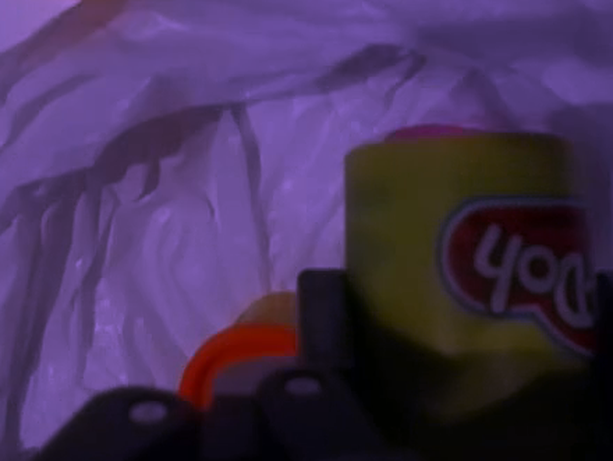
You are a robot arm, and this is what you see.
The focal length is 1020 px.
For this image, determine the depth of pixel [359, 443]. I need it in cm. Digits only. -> 11.4
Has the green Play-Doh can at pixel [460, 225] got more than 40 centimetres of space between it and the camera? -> no
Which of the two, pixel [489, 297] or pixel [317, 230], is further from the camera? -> pixel [317, 230]
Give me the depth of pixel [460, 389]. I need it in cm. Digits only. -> 14.8
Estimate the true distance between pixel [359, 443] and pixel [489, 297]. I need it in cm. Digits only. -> 4.4
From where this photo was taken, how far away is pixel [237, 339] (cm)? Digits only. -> 29.8
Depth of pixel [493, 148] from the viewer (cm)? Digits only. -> 15.8
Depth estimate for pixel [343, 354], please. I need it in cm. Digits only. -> 13.7
